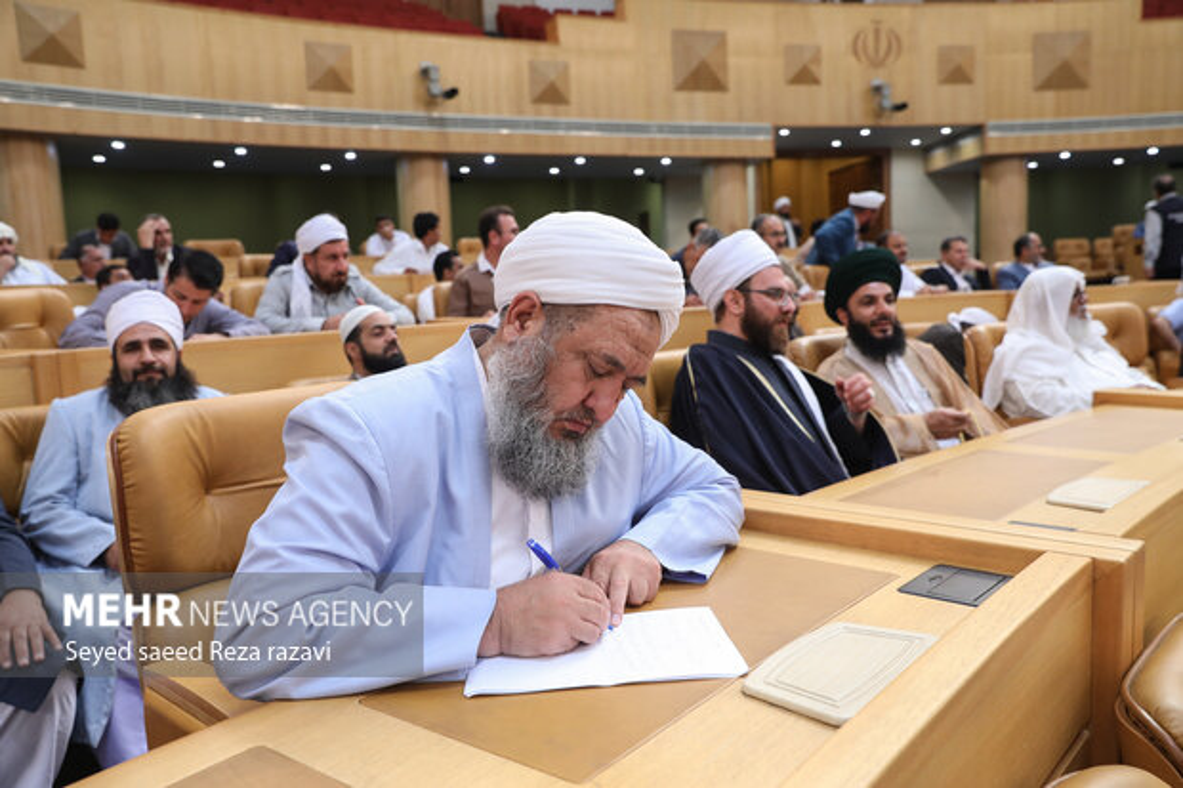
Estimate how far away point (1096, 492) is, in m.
1.76
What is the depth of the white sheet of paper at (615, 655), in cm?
109.4
